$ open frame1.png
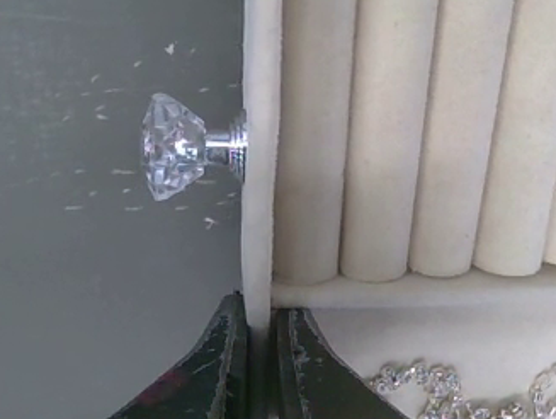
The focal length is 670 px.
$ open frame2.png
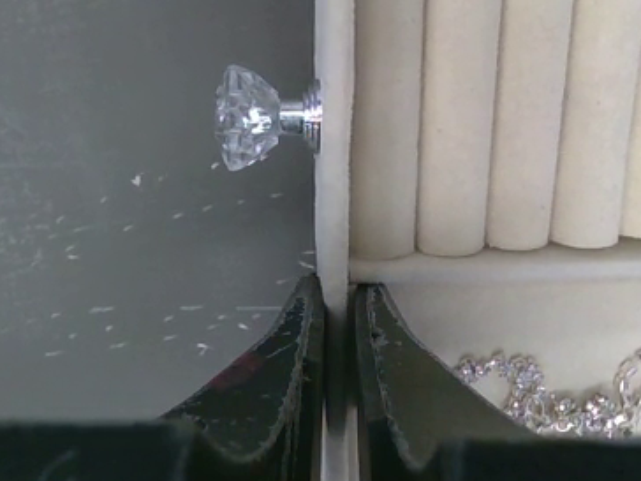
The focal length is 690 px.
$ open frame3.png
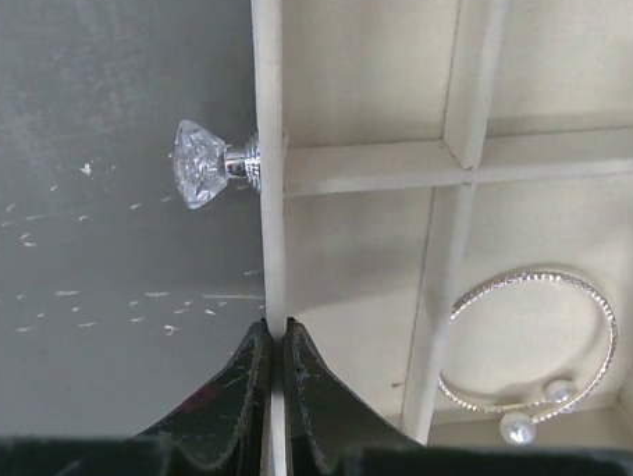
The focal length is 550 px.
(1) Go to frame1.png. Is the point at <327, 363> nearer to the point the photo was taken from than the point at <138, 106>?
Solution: yes
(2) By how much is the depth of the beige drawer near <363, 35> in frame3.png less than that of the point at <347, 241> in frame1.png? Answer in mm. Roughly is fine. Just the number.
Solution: 56
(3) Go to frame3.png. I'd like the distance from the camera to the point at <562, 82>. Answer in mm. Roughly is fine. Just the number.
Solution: 134
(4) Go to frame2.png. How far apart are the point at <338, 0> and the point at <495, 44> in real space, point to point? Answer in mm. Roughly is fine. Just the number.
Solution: 58
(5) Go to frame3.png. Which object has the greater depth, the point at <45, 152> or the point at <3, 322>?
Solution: point at <3, 322>
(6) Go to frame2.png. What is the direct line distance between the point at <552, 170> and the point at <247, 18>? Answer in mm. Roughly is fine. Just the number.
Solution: 94
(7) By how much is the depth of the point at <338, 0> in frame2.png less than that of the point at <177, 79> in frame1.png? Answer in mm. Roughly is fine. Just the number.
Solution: 71
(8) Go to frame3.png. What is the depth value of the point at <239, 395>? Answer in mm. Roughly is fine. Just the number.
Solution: 93
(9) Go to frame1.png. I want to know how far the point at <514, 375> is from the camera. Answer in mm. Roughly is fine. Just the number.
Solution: 198
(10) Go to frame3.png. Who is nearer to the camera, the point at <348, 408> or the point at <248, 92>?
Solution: point at <348, 408>
